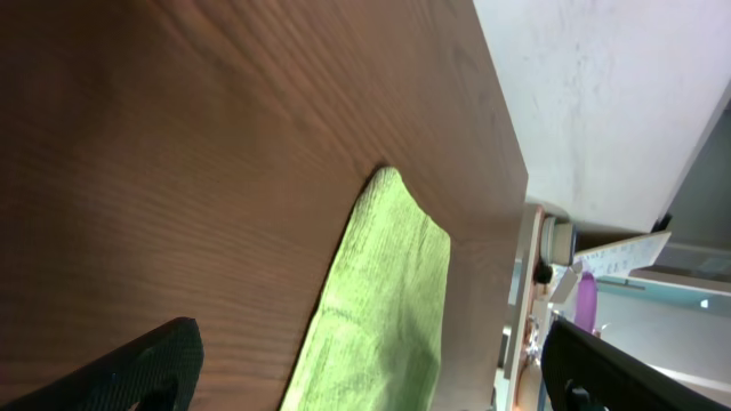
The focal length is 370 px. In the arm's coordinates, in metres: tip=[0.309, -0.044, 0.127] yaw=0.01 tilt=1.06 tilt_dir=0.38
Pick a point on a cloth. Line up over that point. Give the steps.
Cloth: at (367, 369)
Where the gripper would land: (103, 258)
Error right in the image ≈ 0.228 m
Error up in the image ≈ -0.171 m
Image right, in the arm's axes = (cos(yaw), sin(yaw)) = (cos(0.01), sin(0.01)) = (1.000, 0.010)
Image up, in the arm's axes = (-sin(yaw), cos(yaw)) = (-0.010, 1.000)
Move = error right × image right + error up × image up = 0.228 × (1.000, 0.010) + (-0.171) × (-0.010, 1.000) = (0.230, -0.169) m
Goal = tip + move = (0.309, -0.044) + (0.230, -0.169) = (0.539, -0.213) m
Distance to move = √(0.230² + (-0.169)²) = 0.285 m
Lined up already (within 0.02 m)? 0.285 ≥ 0.02, so no
